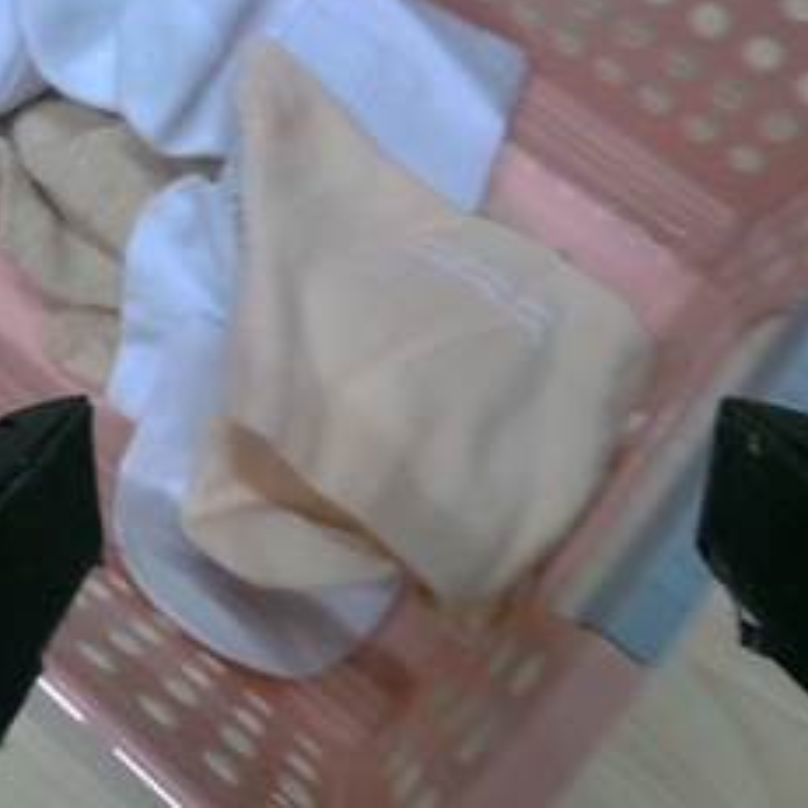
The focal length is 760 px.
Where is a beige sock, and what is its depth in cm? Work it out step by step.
Position in the image: (435, 369)
Endpoints: (236, 310), (646, 361)
Apparent size = √((646 - 236)² + (361 - 310)²) = 413 px
Actual size ≈ 9.9 cm
Depth = focal length × actual size / apparent size = 760 × 9.9 / 413 = 18.2 cm
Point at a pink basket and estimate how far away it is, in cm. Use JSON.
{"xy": [760, 117], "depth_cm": 19.4}
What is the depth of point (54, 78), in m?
0.201
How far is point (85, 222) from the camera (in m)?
0.206
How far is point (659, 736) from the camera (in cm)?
19.9
